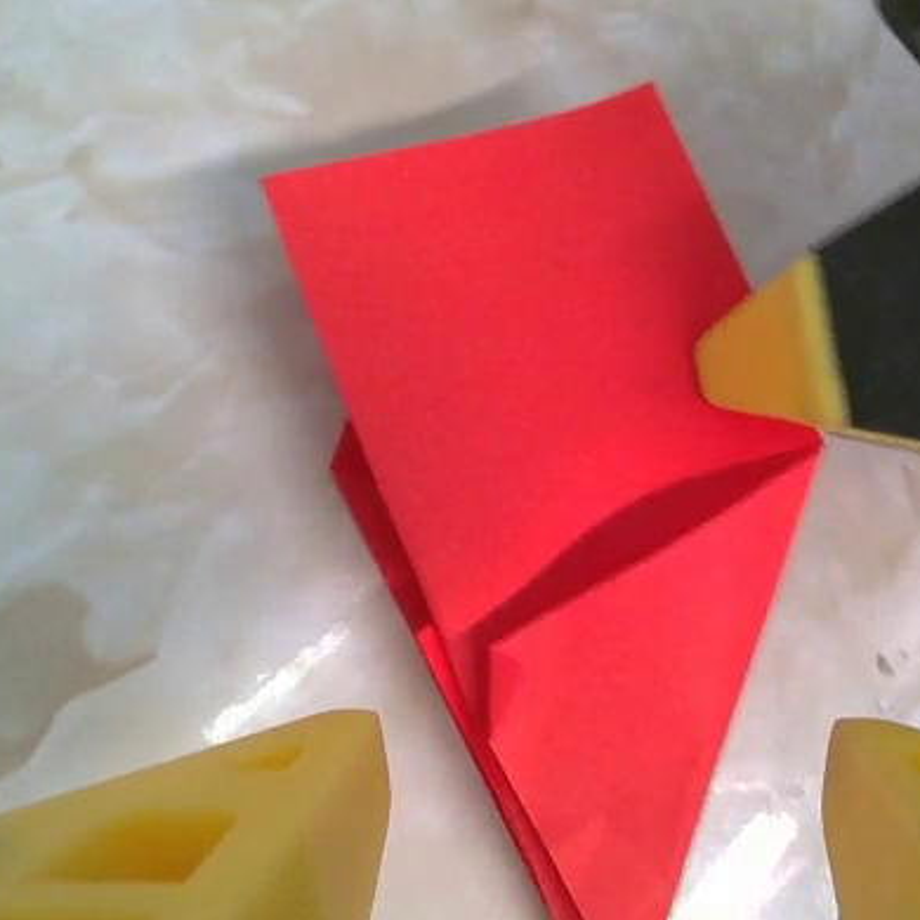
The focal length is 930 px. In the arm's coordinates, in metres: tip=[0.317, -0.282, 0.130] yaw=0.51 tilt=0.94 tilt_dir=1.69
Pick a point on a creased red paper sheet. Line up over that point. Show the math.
Creased red paper sheet: pixel (576, 529)
Where the gripper would land: (340, 777)
Error right in the picture: about 0.046 m
Error up in the picture: about 0.055 m
Picture right, in the arm's axes = (cos(yaw), sin(yaw)) = (cos(0.51), sin(0.51)) = (0.873, 0.488)
Picture up, in the arm's axes = (-sin(yaw), cos(yaw)) = (-0.488, 0.873)
Move = error right * picture right + error up * picture up = 0.046 * (0.873, 0.488) + 0.055 * (-0.488, 0.873) = (0.013, 0.070) m
New position = tip + move = (0.317, -0.282) + (0.013, 0.070) = (0.330, -0.212) m
Distance to move = sqrt(0.013^2 + 0.070^2) = 0.071 m
Lined up before moving (within 0.02 m)? 0.071 >= 0.02, so no
